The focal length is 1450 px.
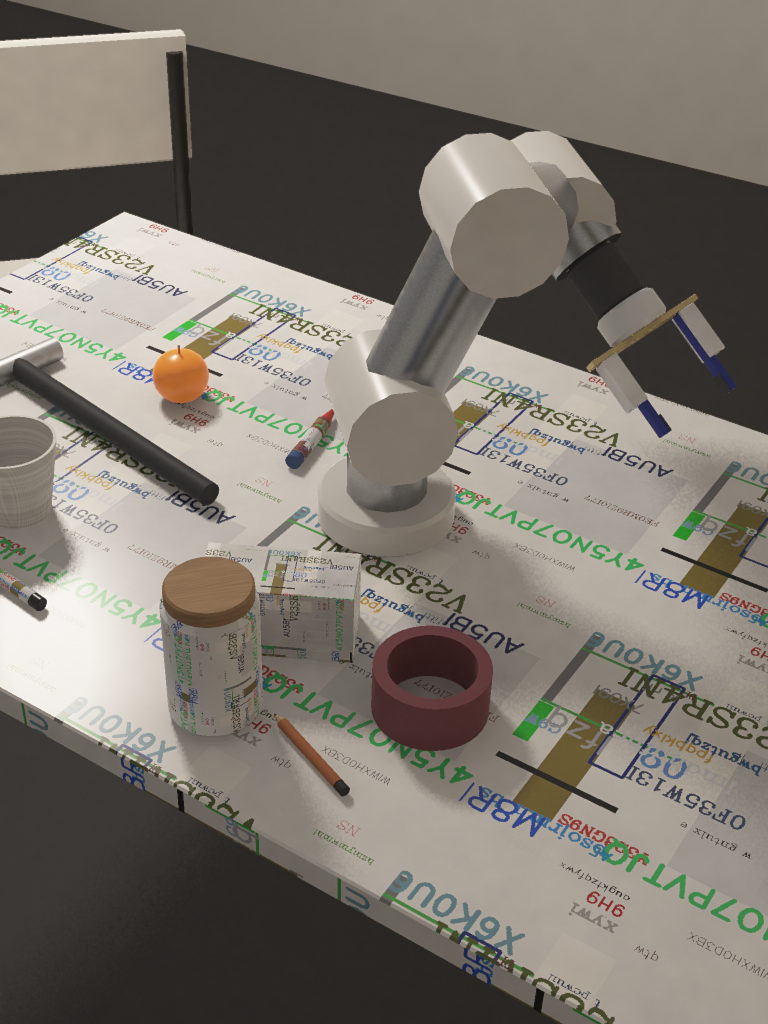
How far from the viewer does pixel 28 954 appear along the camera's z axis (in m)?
1.973

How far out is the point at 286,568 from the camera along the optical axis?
1254 millimetres

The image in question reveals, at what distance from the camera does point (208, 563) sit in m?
1.159

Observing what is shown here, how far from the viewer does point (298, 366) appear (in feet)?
5.420

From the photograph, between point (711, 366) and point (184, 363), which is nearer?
point (711, 366)

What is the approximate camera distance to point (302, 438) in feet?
4.956

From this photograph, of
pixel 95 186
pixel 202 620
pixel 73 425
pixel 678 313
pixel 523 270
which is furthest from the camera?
pixel 95 186

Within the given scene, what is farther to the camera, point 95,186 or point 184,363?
point 95,186

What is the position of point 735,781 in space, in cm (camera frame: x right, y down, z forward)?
(28.4, 21.7, 117.1)

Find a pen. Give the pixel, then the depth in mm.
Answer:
(312, 756), 1168 mm

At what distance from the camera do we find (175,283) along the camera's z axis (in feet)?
5.897

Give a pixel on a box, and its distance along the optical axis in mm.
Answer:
(303, 599), 1227 mm

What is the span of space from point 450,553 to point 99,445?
39.8cm

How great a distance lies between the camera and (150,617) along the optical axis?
4.291 feet

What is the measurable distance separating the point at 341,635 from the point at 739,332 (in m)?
2.333

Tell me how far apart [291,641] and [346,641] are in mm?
48

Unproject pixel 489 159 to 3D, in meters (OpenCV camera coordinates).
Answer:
(0.089, -0.298, 1.228)

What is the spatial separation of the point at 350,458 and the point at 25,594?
1.043 feet

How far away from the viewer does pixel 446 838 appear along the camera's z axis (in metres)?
1.117
